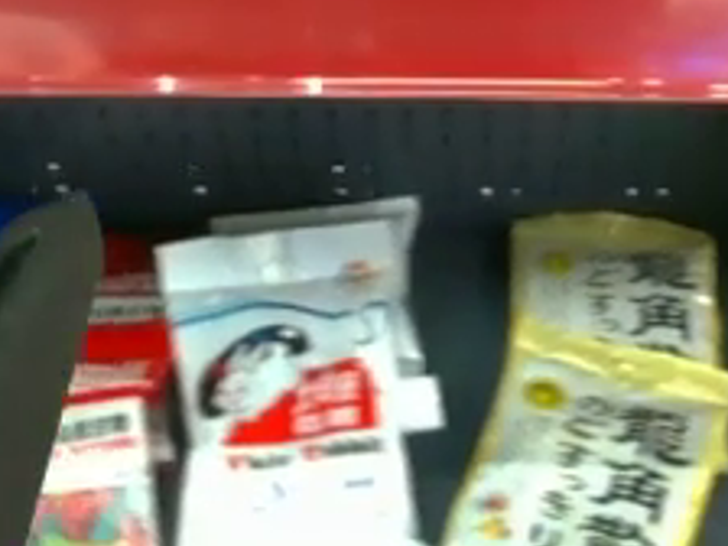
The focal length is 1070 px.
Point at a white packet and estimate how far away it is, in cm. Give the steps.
Position in the image: (300, 515)
Endpoints: (188, 423), (395, 405)
Size in pixels = √((395 - 188)² + (423 - 405)²) = 208 px
Actual size ≈ 11.9 cm
Distance = focal length · actual size / size in pixels = 1070 · 11.9 / 208 = 61.2 cm
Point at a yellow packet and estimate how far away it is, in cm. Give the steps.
Position in the image: (573, 524)
Endpoints: (474, 456), (697, 528)
Size in pixels = √((697 - 474)² + (528 - 456)²) = 234 px
Actual size ≈ 12.8 cm
Distance = focal length · actual size / size in pixels = 1070 · 12.8 / 234 = 58.5 cm
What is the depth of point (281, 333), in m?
0.636
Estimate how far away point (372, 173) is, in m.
0.727
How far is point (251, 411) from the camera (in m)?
0.613
